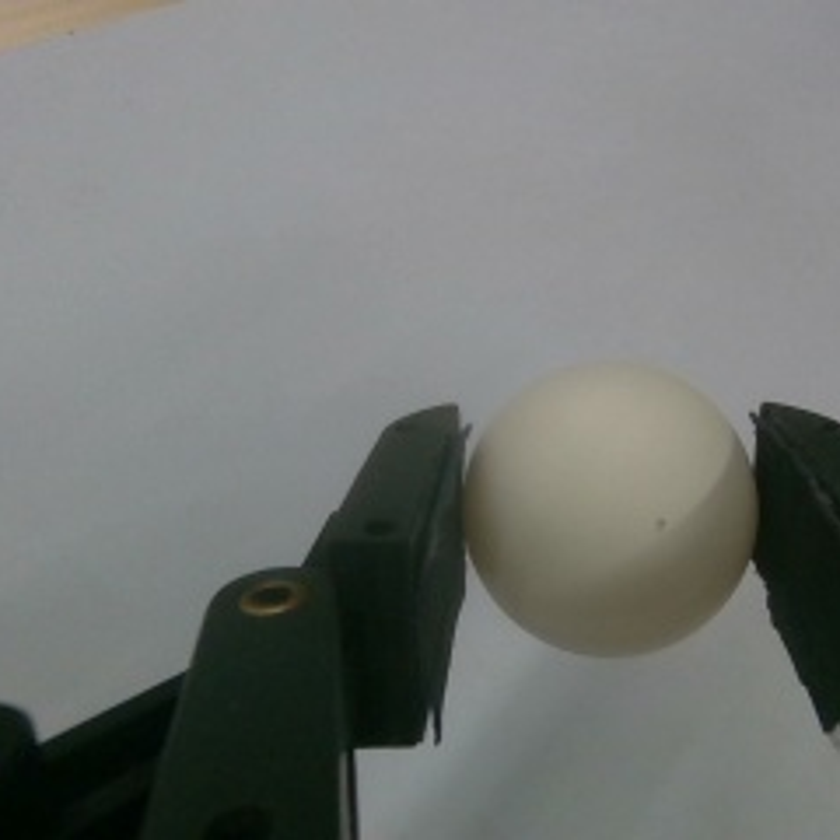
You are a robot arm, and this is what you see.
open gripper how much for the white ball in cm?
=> 3.4 cm
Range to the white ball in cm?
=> 8.4 cm
